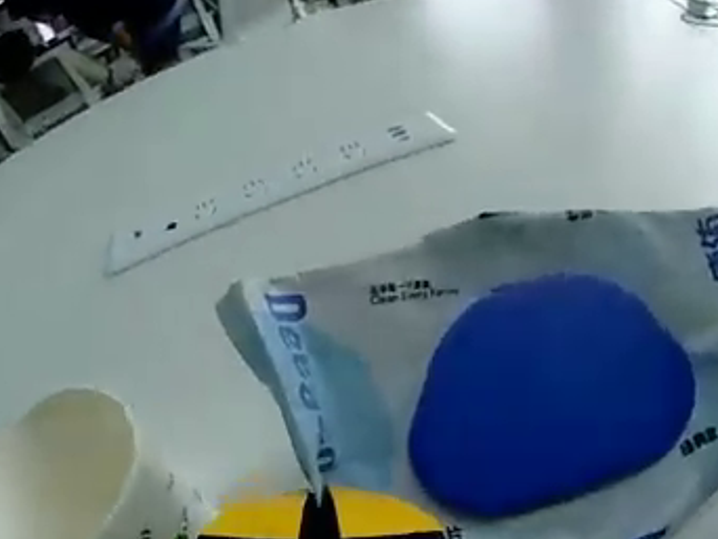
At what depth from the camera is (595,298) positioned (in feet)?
0.474

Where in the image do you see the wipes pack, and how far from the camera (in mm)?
(544,386), 133 mm

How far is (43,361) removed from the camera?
25.6 centimetres

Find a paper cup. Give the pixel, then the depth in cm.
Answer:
(85, 487), 10.8 cm

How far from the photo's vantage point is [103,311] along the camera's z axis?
0.279 meters

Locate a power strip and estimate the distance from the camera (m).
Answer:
(286, 189), 0.334 m

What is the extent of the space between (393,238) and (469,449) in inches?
6.52

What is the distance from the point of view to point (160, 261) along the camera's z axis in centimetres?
30.5

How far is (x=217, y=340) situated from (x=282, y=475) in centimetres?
9.3

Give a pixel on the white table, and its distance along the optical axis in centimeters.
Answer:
(515, 78), 41.1 centimeters

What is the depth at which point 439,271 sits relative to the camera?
15.1cm

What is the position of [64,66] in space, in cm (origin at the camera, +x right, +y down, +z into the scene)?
(-133.7, -100.1, 158.6)

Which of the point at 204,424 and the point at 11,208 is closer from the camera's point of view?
the point at 204,424

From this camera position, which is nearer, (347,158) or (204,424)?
(204,424)

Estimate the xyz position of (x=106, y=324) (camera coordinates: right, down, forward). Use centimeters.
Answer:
(-17.4, 3.6, 27.0)

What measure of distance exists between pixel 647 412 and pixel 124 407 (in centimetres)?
17.8

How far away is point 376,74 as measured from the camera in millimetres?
470

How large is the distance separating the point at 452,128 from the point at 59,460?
35.1 centimetres

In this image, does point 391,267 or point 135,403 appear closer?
point 391,267

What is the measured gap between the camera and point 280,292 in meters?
0.137

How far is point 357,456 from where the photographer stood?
0.415ft
